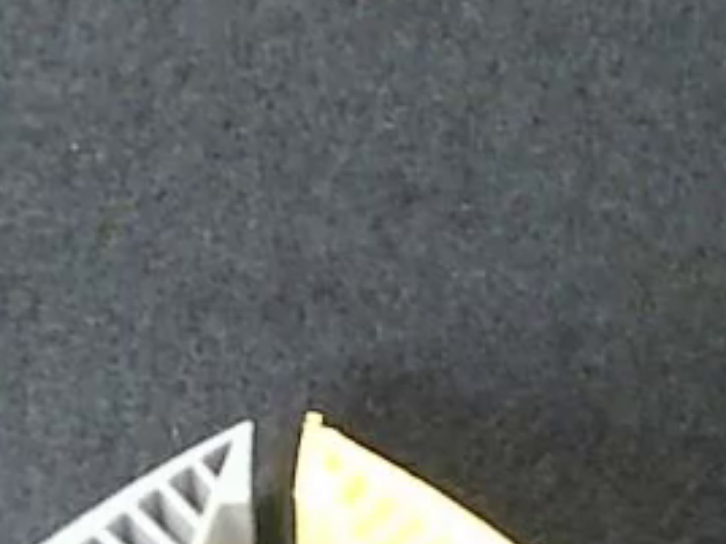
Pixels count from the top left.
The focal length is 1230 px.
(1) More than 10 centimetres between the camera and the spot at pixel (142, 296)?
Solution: Yes.
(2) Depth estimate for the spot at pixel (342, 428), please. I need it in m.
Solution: About 0.136 metres.
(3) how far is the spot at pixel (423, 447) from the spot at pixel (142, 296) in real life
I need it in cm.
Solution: About 3.5 centimetres.
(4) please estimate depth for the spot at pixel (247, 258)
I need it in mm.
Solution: About 137 millimetres.
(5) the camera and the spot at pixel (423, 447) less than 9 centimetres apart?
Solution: No.
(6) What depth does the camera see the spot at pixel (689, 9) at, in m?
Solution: About 0.135 metres.
